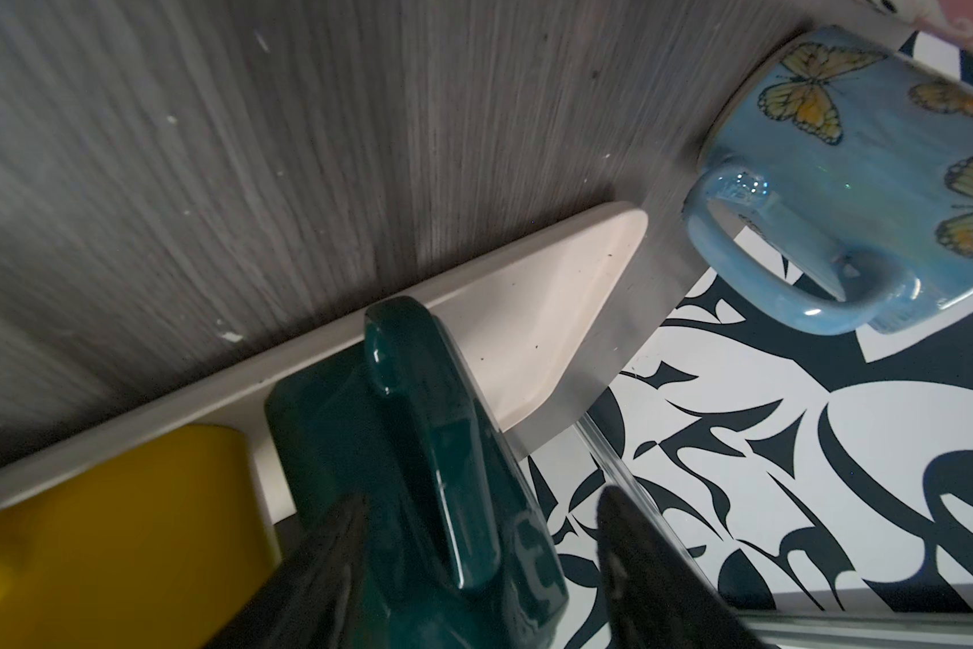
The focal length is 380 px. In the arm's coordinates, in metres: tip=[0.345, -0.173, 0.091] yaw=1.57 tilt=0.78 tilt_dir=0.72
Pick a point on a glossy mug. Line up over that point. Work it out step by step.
Glossy mug: pixel (858, 156)
Going straight down, the gripper lands at: (436, 443)
Error right in the picture: about 0.193 m
Error up in the picture: about 0.003 m
Picture right, in the arm's axes = (cos(yaw), sin(yaw)) = (cos(1.57), sin(1.57)) = (0.001, 1.000)
Picture up, in the arm's axes = (-sin(yaw), cos(yaw)) = (-1.000, 0.001)
Move = error right * picture right + error up * picture up = 0.193 * (0.001, 1.000) + 0.003 * (-1.000, 0.001) = (-0.003, 0.193) m
New position = tip + move = (0.345, -0.173) + (-0.003, 0.193) = (0.342, 0.020) m
Length of the move = sqrt((-0.003)^2 + 0.193^2) = 0.193 m
Lined up before moving (within 0.02 m)? 0.193 >= 0.02, so no
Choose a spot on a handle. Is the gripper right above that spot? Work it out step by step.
Handle: pixel (881, 283)
Going straight down, the gripper lands at: (436, 443)
Error right in the picture: about 0.170 m
Error up in the picture: about -0.016 m (as if seen from straight overhead; perspective puts the point's pixel above the landing spot)
Picture right, in the arm's axes = (cos(yaw), sin(yaw)) = (cos(1.57), sin(1.57)) = (0.001, 1.000)
Picture up, in the arm's axes = (-sin(yaw), cos(yaw)) = (-1.000, 0.001)
Move = error right * picture right + error up * picture up = 0.170 * (0.001, 1.000) + (-0.016) * (-1.000, 0.001) = (0.016, 0.170) m
New position = tip + move = (0.345, -0.173) + (0.016, 0.170) = (0.361, -0.003) m
Length of the move = sqrt(0.016^2 + 0.170^2) = 0.171 m
Lined up (within 0.02 m)? 0.171 >= 0.02, so no
